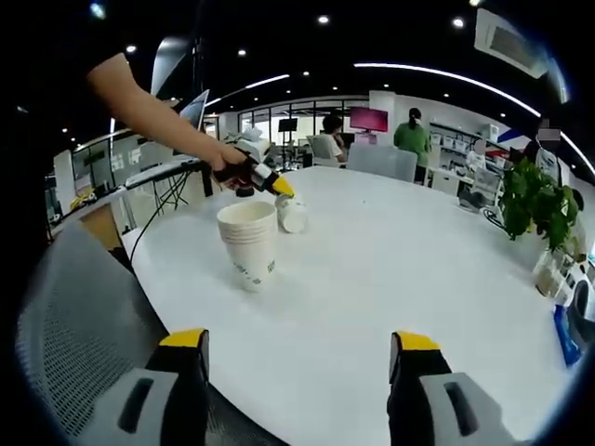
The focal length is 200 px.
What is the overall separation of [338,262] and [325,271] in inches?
1.37

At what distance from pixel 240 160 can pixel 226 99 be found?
19.793 feet

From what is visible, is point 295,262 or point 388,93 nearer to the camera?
point 295,262

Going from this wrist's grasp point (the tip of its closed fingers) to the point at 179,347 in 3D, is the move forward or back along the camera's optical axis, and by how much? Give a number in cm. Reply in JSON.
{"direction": "back", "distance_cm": 5.2}

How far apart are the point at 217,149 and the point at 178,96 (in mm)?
5326

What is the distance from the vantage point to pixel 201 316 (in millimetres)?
219

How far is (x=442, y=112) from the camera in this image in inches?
119.99

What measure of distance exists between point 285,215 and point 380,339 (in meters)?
0.290

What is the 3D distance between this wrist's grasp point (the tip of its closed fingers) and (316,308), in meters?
0.117

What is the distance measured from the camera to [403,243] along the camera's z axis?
38.0 centimetres

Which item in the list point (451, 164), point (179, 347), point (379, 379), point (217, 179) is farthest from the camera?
point (451, 164)

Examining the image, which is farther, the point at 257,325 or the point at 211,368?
the point at 257,325

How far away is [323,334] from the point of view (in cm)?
20.3

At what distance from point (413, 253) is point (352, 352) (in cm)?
25.9

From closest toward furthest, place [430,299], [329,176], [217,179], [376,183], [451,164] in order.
[430,299], [217,179], [376,183], [329,176], [451,164]

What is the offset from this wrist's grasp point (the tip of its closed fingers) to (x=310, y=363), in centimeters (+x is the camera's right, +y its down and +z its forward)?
(0.1, 7.2, 4.3)

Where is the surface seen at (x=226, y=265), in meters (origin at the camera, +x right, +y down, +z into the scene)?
(-0.123, 0.044, 0.317)

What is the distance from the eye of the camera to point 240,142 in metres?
0.399

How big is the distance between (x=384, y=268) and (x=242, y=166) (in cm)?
35.9

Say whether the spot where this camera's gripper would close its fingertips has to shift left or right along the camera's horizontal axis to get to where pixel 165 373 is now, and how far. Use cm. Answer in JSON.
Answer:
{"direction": "left", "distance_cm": 6.8}

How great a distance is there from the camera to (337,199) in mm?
628

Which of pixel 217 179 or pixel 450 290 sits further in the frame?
pixel 217 179

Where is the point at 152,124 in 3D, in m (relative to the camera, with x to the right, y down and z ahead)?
(-0.287, -0.227, 0.252)

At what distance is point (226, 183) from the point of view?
0.428m

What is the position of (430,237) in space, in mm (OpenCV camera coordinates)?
(326, -5, 404)

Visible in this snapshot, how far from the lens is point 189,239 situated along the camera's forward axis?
0.397 m

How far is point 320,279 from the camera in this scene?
11.38 inches
